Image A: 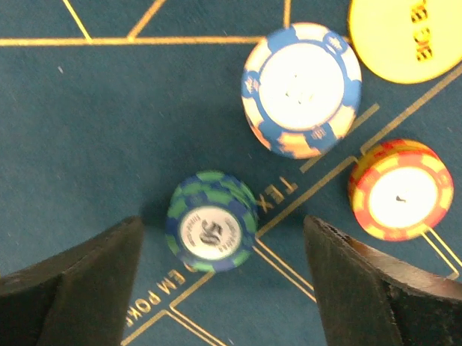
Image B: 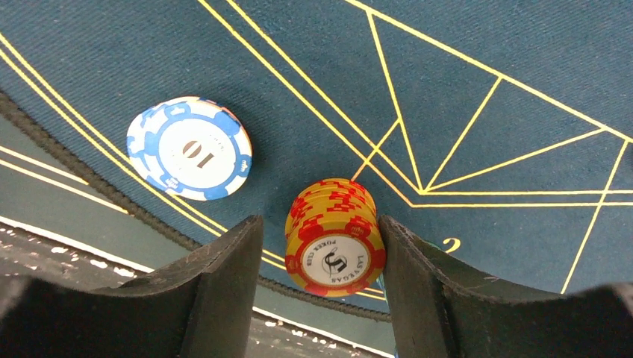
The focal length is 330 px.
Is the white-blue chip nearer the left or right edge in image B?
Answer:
left
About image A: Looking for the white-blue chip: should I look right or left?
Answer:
right
